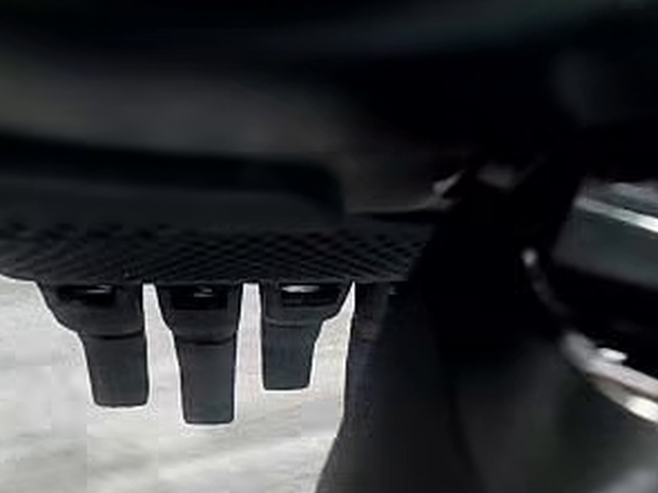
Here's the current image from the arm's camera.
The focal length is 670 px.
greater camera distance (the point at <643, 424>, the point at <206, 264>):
The point at <206, 264>
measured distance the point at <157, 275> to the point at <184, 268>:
0.6 cm
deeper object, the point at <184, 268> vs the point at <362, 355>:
The point at <362, 355>
